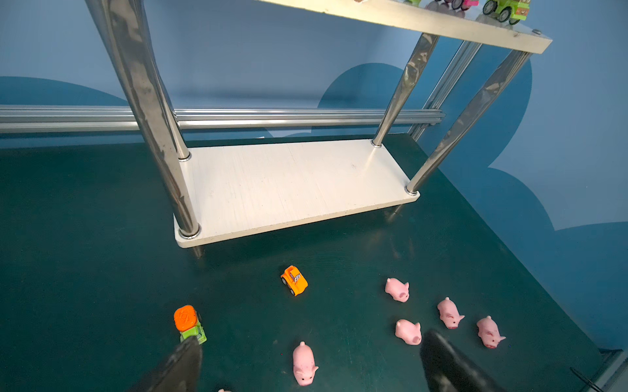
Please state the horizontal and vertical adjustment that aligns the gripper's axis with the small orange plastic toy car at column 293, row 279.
2.4 cm to the left, then 16.6 cm down
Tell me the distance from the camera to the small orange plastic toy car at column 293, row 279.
36.7 cm
